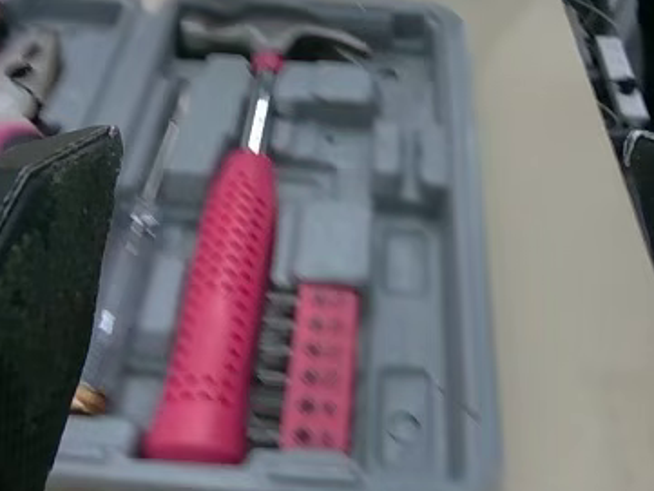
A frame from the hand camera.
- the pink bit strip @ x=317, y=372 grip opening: 1.7 cm.
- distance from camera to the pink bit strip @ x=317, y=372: 17.7 cm.
